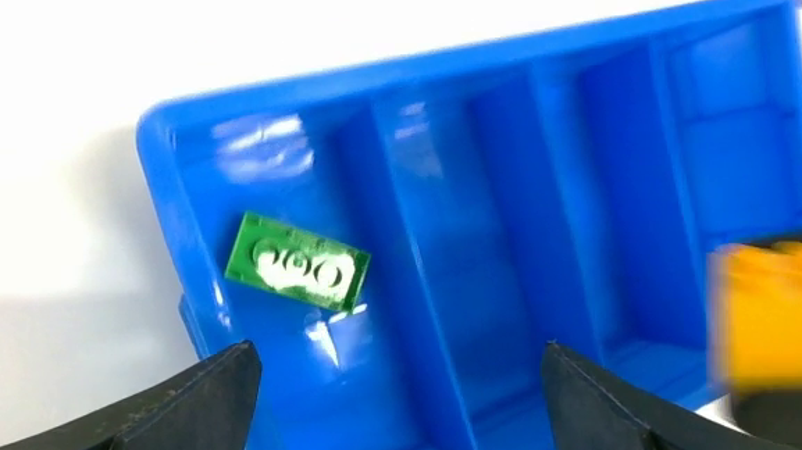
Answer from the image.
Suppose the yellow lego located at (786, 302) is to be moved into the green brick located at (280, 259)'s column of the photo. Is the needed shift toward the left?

yes

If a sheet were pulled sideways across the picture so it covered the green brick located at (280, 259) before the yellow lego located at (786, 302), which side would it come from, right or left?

left

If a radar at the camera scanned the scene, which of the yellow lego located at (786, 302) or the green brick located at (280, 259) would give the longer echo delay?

the green brick

